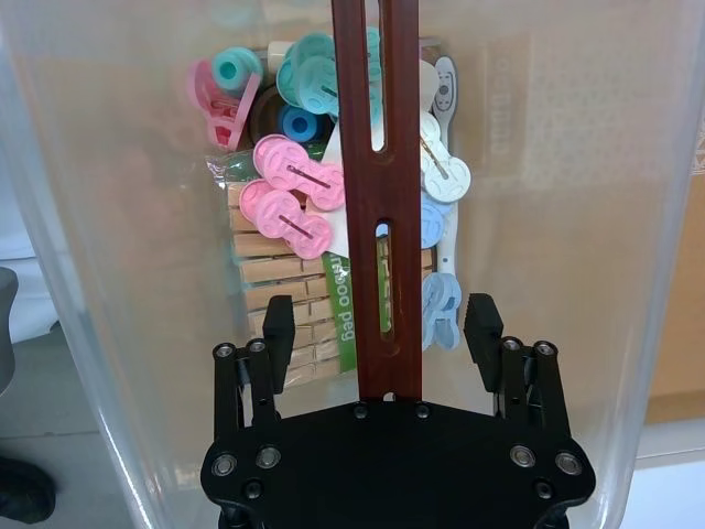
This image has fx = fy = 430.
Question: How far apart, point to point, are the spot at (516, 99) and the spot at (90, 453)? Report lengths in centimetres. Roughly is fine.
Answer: 108 cm.

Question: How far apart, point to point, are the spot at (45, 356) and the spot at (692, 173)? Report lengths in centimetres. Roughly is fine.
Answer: 104 cm.

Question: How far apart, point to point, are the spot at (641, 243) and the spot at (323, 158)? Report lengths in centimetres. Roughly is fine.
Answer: 25 cm.

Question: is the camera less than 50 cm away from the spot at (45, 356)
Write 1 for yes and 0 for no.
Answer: 0

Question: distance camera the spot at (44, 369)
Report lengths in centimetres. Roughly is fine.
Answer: 86 cm.

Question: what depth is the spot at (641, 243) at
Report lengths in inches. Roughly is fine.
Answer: 12 in.

